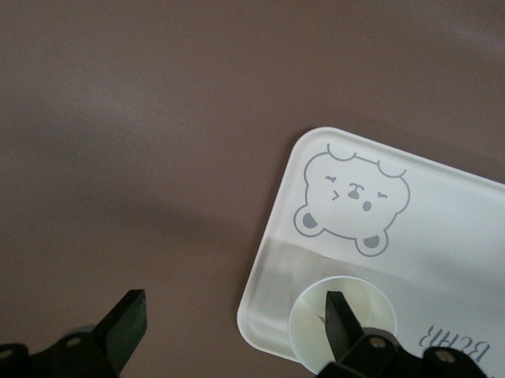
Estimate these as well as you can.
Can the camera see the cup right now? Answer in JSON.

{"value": true}

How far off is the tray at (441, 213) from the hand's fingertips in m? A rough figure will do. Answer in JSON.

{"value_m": 0.23}

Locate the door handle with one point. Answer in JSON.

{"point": null}

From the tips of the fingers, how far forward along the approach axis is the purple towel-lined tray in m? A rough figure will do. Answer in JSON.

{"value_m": null}

